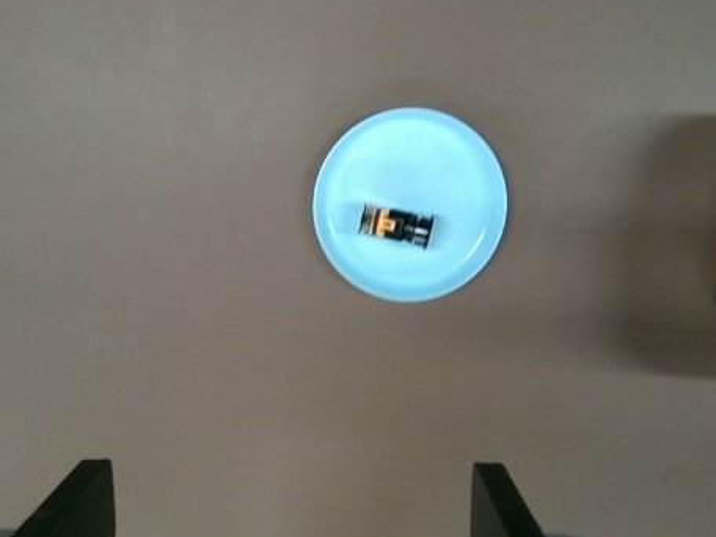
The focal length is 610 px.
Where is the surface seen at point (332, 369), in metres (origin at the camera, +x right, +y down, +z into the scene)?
(-0.028, 0.107, 0.646)

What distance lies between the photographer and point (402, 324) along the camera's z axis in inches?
24.94

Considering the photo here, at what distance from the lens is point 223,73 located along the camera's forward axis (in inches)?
23.33

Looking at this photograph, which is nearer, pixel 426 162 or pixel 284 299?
pixel 426 162

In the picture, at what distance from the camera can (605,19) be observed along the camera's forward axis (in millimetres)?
570

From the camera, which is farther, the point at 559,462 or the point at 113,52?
the point at 559,462

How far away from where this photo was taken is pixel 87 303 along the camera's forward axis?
64.4cm

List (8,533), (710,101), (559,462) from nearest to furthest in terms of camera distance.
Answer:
(710,101)
(559,462)
(8,533)

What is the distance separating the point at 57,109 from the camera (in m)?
0.606

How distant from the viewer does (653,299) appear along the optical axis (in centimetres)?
61.7

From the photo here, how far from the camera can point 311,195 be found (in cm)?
61.3

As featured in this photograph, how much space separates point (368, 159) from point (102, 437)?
428mm

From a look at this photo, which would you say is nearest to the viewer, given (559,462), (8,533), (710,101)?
(710,101)

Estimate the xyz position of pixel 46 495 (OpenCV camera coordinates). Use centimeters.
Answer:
(-36.4, 26.5, 69.1)

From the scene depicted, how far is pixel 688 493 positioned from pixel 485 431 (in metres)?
0.224

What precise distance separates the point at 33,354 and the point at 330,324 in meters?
0.334

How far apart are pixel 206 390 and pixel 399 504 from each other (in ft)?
0.810

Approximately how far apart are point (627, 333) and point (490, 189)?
0.673ft

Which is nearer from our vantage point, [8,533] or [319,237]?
[319,237]

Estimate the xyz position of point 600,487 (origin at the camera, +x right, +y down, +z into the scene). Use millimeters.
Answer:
(258, 234, 658)

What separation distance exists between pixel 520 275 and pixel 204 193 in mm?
330

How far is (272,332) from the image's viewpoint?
25.24 inches

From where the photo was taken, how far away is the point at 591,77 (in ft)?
1.903
